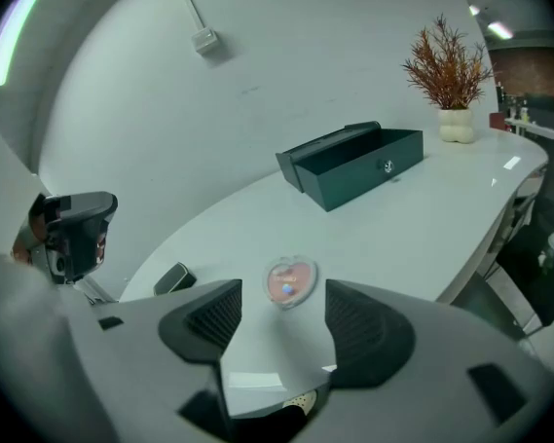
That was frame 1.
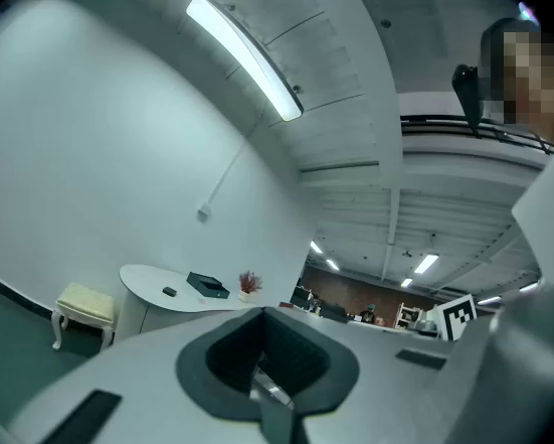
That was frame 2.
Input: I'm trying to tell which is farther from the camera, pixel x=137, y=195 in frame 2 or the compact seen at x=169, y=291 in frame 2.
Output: In terms of distance to the camera, between pixel x=137, y=195 in frame 2 and the compact seen at x=169, y=291 in frame 2 the larger belongs to pixel x=137, y=195 in frame 2.
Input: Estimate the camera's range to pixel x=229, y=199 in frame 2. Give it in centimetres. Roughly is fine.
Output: Measured from the camera, pixel x=229, y=199 in frame 2 is 139 centimetres away.
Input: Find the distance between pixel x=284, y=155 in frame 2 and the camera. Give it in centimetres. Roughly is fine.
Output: The z-distance from the camera to pixel x=284, y=155 in frame 2 is 196 centimetres.
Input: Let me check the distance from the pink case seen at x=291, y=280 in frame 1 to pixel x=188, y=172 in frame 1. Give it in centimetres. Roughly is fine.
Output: As the crow flies, the pink case seen at x=291, y=280 in frame 1 to pixel x=188, y=172 in frame 1 is 62 centimetres.
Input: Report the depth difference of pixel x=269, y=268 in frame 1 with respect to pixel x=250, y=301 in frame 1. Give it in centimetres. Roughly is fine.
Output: Measured from the camera, pixel x=269, y=268 in frame 1 sits behind pixel x=250, y=301 in frame 1 by 2 centimetres.
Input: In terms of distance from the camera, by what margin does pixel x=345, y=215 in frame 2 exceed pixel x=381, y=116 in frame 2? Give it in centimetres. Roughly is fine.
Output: Seen from the camera, pixel x=345, y=215 in frame 2 lies further off than pixel x=381, y=116 in frame 2 by about 200 centimetres.
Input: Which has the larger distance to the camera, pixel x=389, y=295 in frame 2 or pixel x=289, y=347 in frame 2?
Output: Of pixel x=389, y=295 in frame 2 and pixel x=289, y=347 in frame 2, the one sitting further away is pixel x=389, y=295 in frame 2.
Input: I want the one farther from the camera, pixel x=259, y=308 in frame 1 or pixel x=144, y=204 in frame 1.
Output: In terms of distance to the camera, between pixel x=259, y=308 in frame 1 and pixel x=144, y=204 in frame 1 the larger belongs to pixel x=144, y=204 in frame 1.
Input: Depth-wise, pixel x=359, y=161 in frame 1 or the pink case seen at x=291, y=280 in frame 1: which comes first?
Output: Looking at pixel x=359, y=161 in frame 1 and the pink case seen at x=291, y=280 in frame 1, the camera sits closer to the pink case seen at x=291, y=280 in frame 1.
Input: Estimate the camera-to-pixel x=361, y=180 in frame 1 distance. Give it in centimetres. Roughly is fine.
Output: The camera sees pixel x=361, y=180 in frame 1 at a depth of 19 centimetres.
